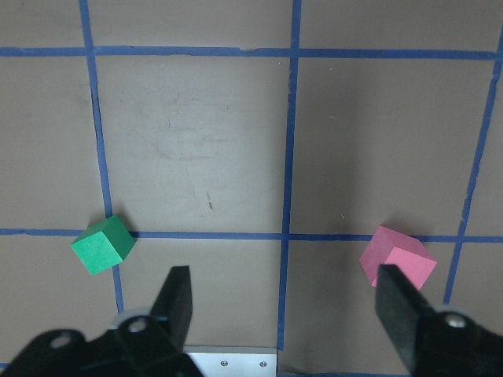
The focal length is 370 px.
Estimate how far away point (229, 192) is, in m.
0.482
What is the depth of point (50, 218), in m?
0.497
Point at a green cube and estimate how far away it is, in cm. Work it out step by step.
Location: (100, 243)
Edge pixels: (81, 261), (127, 229)
Span in pixels = sqrt((127 - 81)**2 + (261 - 229)**2) = 56 px
Real span ~ 6.8 cm
Distance from the camera = focal length * real span / span in pixels = 370 * 6.8 / 56 = 44.9 cm
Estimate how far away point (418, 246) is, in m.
0.476
